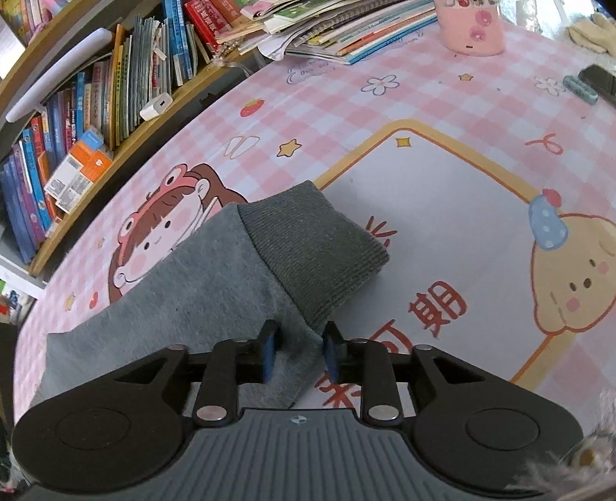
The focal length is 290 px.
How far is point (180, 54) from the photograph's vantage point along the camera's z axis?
0.419 meters

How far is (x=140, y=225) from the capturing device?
327mm

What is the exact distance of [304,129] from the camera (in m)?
0.279

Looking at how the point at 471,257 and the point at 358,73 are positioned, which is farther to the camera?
the point at 358,73

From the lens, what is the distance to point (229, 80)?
18.34 inches

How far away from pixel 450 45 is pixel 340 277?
326mm

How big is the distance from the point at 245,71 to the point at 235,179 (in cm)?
28.9

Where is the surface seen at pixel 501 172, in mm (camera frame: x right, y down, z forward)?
(137, -56, 168)

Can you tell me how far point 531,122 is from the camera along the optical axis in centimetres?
17.4

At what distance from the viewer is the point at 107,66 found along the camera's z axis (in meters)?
0.353

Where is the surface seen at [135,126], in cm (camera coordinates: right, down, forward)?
(-33.1, -24.4, 45.9)

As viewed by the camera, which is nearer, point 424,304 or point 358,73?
point 424,304

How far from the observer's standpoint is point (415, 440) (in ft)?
0.152

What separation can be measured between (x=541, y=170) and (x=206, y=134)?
392mm

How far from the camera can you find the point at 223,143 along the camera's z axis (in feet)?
1.095

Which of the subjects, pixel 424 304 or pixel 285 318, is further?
pixel 424 304

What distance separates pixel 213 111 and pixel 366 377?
45.4 cm

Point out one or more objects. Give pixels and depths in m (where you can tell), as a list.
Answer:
- phone (600,82)
- pink cup (470,25)
- bookshelf (72,126): 0.373 m
- garment (190,287)
